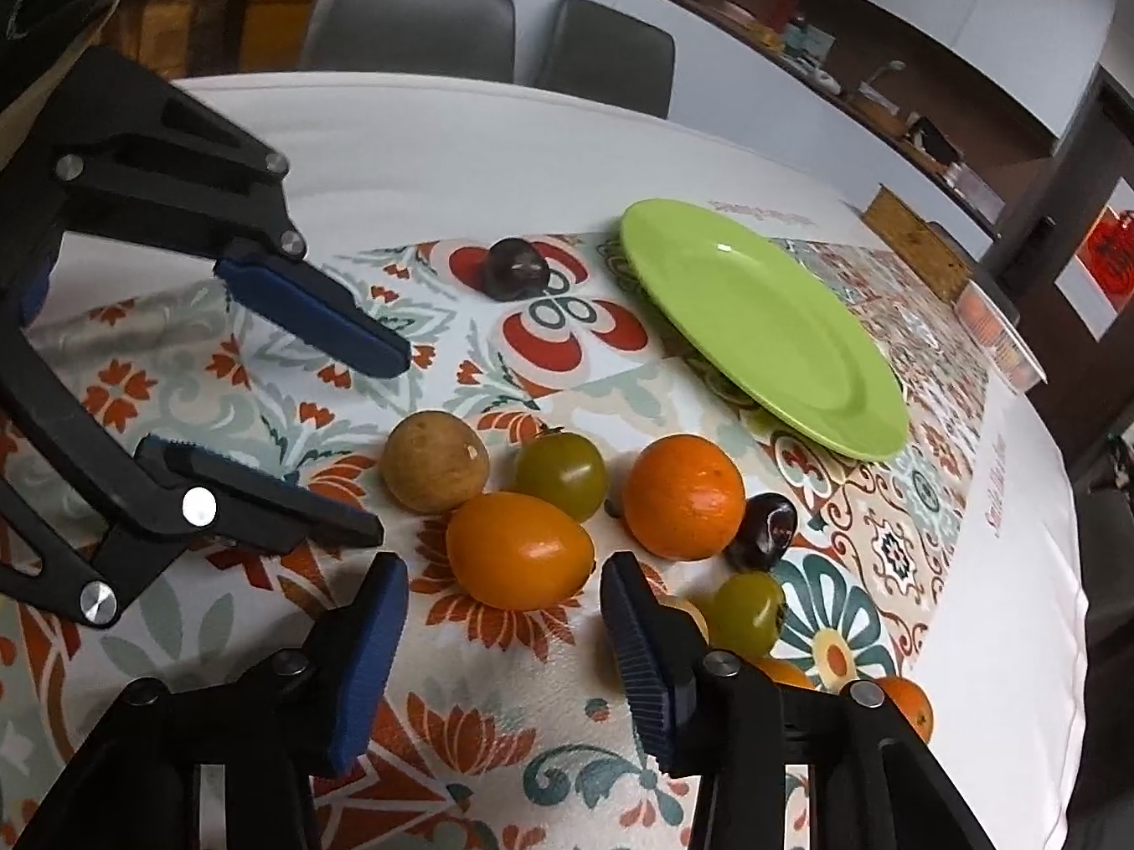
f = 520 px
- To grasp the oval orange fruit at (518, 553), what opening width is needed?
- Approx. 3.6 cm
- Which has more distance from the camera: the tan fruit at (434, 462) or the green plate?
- The green plate
